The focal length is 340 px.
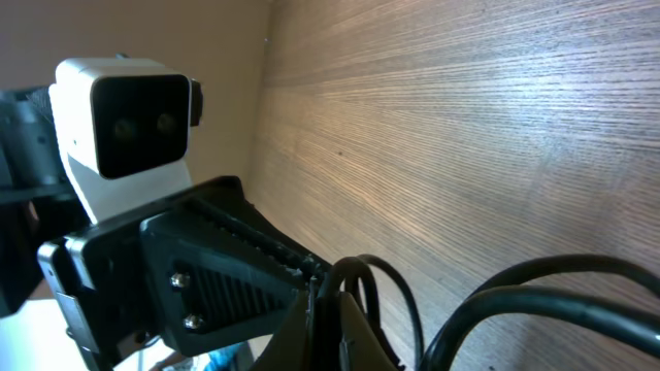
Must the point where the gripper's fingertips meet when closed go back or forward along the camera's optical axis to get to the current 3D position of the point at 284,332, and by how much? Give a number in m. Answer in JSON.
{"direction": "back", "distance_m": 0.027}

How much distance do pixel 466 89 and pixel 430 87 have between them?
0.120ft

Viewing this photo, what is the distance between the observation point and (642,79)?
0.150m

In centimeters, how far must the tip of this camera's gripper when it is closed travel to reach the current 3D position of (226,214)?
7.1

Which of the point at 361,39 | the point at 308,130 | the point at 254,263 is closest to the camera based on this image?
the point at 254,263

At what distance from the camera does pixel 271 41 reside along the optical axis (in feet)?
2.173

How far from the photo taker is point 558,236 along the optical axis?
0.579ft

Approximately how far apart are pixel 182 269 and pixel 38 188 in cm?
11.8

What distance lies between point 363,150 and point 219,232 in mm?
233

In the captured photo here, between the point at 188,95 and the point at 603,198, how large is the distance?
0.201 meters

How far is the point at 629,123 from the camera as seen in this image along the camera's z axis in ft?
0.501

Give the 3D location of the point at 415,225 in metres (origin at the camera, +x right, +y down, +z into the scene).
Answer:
(0.073, 0.033, 0.274)

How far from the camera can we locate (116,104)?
12.6 cm

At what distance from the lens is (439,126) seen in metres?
0.256

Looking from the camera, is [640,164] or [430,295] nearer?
[640,164]

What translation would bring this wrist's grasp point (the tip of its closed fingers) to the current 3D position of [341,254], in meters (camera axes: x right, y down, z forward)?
(0.017, 0.043, 0.280)

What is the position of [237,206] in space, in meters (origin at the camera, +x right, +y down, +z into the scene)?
(-0.041, 0.010, 0.154)

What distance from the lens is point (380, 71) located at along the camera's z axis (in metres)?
0.330

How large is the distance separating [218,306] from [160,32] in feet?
2.104

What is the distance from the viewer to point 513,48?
0.205m

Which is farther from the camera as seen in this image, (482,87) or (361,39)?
(361,39)

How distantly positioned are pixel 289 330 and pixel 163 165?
11.7cm

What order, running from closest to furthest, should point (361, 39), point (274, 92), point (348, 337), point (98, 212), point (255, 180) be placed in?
point (348, 337) → point (98, 212) → point (361, 39) → point (274, 92) → point (255, 180)

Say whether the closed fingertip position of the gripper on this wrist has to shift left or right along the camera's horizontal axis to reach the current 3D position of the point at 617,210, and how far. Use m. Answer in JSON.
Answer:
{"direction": "right", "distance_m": 0.136}

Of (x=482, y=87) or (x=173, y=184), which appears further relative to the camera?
(x=482, y=87)

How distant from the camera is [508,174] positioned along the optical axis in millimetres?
203

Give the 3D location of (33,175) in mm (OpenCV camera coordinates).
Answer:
(-162, -5, 183)
